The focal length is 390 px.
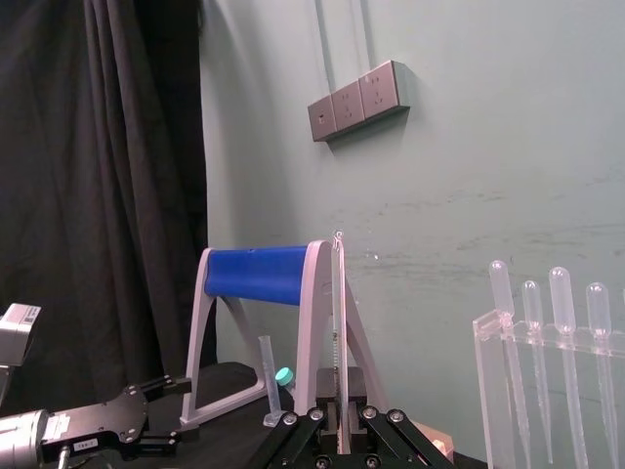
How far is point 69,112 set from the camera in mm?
1122

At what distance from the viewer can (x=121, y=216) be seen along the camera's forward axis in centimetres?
104.6

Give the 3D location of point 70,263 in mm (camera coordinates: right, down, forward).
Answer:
(-713, 66, 1109)

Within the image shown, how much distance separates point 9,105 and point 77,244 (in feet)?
1.380

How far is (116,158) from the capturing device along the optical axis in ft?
3.303

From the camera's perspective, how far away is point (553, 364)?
0.582m

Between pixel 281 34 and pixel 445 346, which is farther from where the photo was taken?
pixel 281 34

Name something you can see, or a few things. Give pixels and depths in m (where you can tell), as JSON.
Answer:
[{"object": "thermometer", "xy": [337, 323]}, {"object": "white label", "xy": [85, 445], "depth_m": 0.376}]

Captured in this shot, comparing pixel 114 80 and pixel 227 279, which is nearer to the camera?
pixel 227 279

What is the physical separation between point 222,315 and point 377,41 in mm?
1058

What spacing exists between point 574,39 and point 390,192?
0.394m

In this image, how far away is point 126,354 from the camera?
3.461ft

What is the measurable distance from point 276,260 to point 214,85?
106.6 cm

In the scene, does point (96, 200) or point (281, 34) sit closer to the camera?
point (281, 34)

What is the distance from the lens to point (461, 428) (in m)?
0.754

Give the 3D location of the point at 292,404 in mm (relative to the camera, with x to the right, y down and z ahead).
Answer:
(-40, 275, 646)

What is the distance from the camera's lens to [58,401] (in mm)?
1085

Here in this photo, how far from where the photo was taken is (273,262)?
1.588ft
